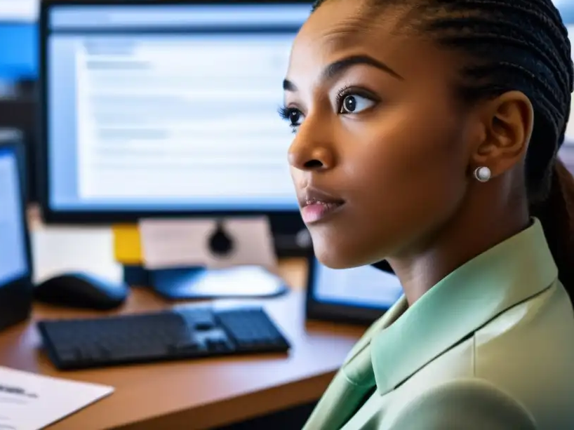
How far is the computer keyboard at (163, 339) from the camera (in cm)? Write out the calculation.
Edges: (43, 345), (276, 326)
Real size ≈ 28.8 cm
Size in pixels = sqrt((276 - 43)^2 + (345 - 326)^2) = 234 px
Focal length ≈ 890 px
Depth = focal length * real size / size in pixels = 890 * 28.8 / 234 = 109.5 cm
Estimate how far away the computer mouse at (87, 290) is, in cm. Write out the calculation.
Edges: (34, 286), (128, 293)
Real size ≈ 13.5 cm
Size in pixels = sqrt((128 - 34)^2 + (293 - 286)^2) = 94 px
Depth = focal length * real size / size in pixels = 890 * 13.5 / 94 = 127.8 cm
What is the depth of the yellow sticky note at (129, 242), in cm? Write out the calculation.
Edges: (127, 223), (127, 265)
Real size ≈ 6.5 cm
Size in pixels = 265 - 223 = 42 px
Depth = focal length * real size / size in pixels = 890 * 6.5 / 42 = 137.7 cm
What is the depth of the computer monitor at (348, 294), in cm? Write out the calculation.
Edges: (306, 290), (402, 290)
Real size ≈ 12.7 cm
Size in pixels = 402 - 306 = 96 px
Depth = focal length * real size / size in pixels = 890 * 12.7 / 96 = 117.7 cm
